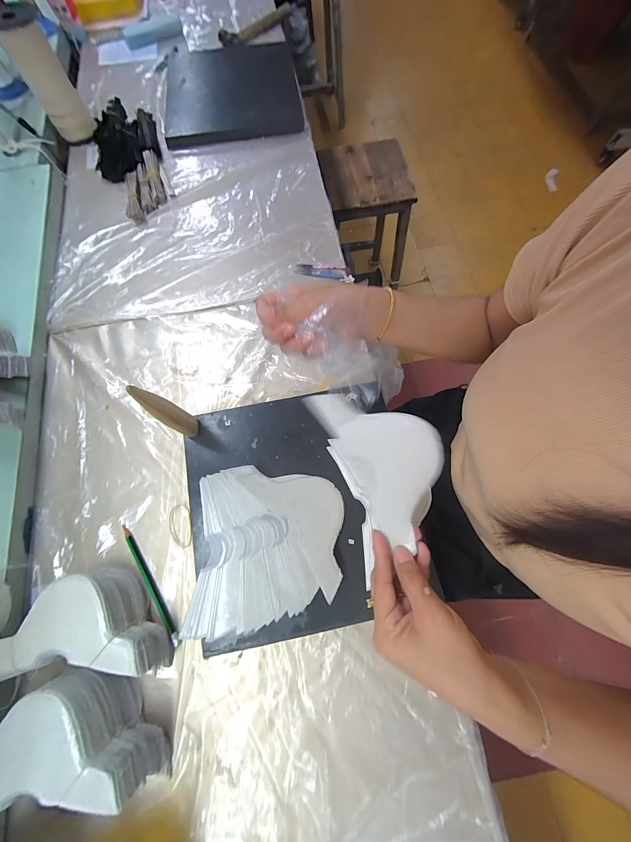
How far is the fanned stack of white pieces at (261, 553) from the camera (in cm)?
35.9
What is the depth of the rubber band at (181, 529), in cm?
40.1
